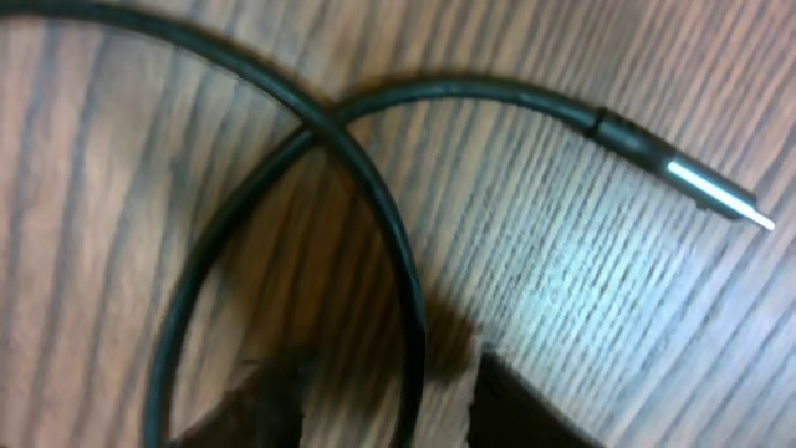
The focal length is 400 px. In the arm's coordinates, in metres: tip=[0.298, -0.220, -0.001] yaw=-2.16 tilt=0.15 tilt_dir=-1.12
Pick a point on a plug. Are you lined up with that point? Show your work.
Plug: pixel (697, 187)
Spot straight below the gripper: (391, 356)
Error right in the picture ≈ 0.064 m
Error up in the picture ≈ 0.044 m
Picture right, in the arm's axes = (cos(yaw), sin(yaw)) = (cos(-2.16), sin(-2.16)) = (-0.556, -0.831)
Picture up, in the arm's axes = (-sin(yaw), cos(yaw)) = (0.831, -0.556)
Move = error right · picture right + error up · picture up = 0.064 · (-0.556, -0.831) + 0.044 · (0.831, -0.556) = (0.001, -0.078) m
Target = tip + move = (0.298, -0.220) + (0.001, -0.078) = (0.299, -0.298) m
Length of the move = √(0.001² + (-0.078)²) = 0.078 m
Lined up (within 0.02 m)? 0.078 ≥ 0.02, so no
